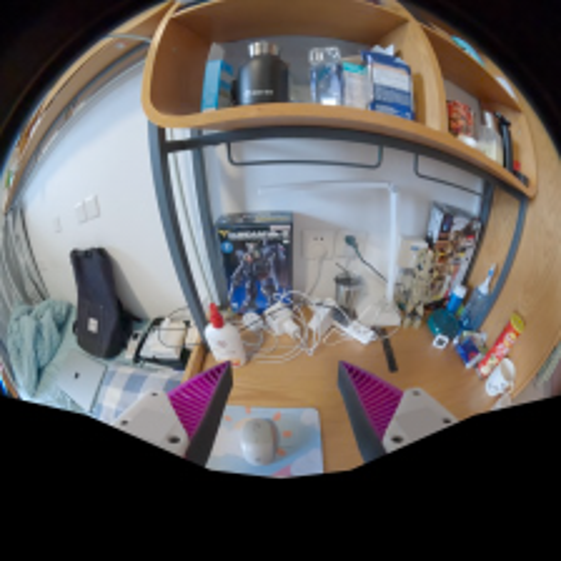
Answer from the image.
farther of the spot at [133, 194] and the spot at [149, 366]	spot at [149, 366]
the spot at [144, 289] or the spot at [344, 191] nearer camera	spot at [344, 191]
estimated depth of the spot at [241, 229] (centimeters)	51.1
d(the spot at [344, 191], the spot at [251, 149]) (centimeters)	25.9
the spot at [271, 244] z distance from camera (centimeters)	53.1
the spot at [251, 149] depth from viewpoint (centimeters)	46.6
